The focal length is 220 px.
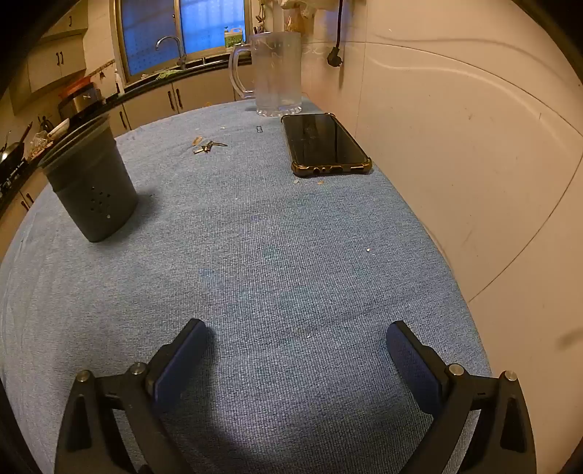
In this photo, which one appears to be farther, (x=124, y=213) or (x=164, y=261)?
(x=124, y=213)

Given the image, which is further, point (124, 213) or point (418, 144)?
point (418, 144)

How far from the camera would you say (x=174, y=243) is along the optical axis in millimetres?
149

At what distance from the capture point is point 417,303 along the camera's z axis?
0.121m

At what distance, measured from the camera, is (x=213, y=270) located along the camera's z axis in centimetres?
13.5

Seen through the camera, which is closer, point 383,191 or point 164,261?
point 164,261

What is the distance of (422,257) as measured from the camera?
0.141 meters

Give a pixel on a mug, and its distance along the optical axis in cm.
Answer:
(275, 73), 25.2 cm

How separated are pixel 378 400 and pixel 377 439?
0.072 feet

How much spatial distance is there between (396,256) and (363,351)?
0.228 ft

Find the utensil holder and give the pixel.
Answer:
(91, 186)

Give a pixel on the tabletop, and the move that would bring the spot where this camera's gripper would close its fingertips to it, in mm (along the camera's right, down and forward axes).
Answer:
(255, 237), offset (-28, -50, 22)

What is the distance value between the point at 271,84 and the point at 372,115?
8.71 inches

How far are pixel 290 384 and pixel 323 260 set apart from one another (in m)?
0.077

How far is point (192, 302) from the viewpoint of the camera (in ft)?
0.400

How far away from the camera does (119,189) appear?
5.90 inches

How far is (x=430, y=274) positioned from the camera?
132 millimetres

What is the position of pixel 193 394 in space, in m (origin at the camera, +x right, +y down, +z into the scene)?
(-0.051, 0.069, 0.090)

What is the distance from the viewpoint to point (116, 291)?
12.3cm

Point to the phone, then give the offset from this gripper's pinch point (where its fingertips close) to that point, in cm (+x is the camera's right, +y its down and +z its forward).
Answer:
(324,144), offset (3.1, -16.0, 9.1)

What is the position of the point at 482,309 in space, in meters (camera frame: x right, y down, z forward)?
(0.231, 0.063, 0.200)
